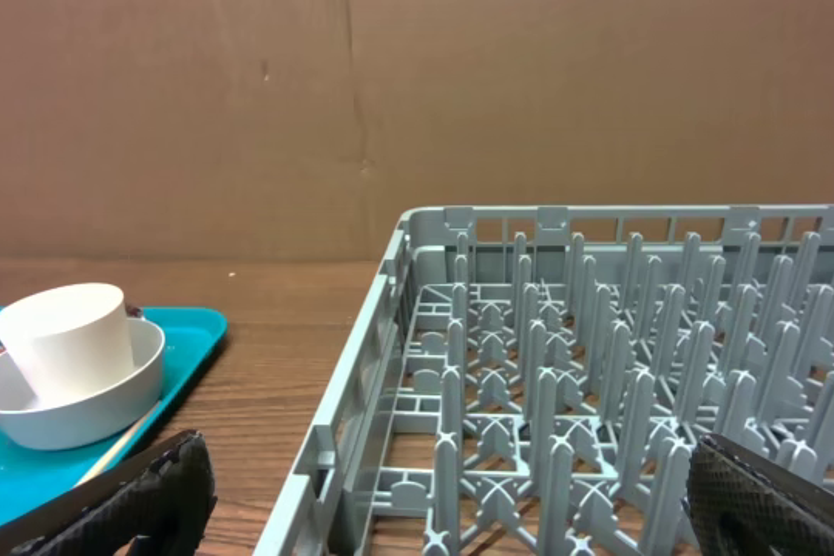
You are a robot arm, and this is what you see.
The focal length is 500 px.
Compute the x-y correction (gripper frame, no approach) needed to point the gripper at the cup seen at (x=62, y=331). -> 10.0 in to the left, then 3.8 in down
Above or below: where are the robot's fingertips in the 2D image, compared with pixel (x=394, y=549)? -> above
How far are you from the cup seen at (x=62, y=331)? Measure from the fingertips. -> 13.5 in
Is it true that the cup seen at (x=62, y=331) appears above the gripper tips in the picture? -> yes
